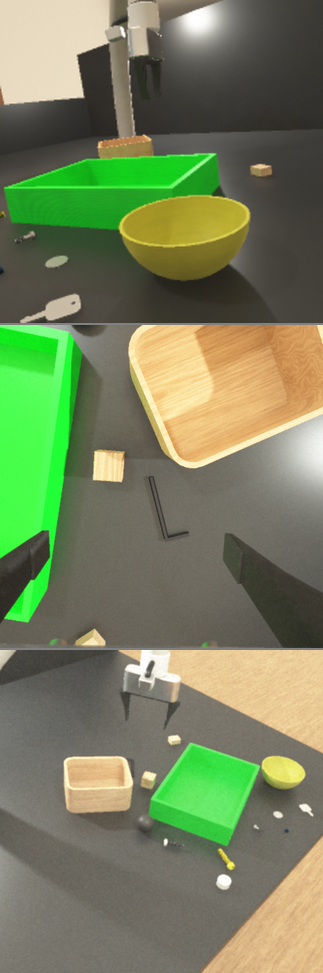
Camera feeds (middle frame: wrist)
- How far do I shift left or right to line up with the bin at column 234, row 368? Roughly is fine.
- Maybe 11cm right.
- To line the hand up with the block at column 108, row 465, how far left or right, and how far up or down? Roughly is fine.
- Go 3cm left and 2cm up.
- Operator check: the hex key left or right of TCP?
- The answer is right.
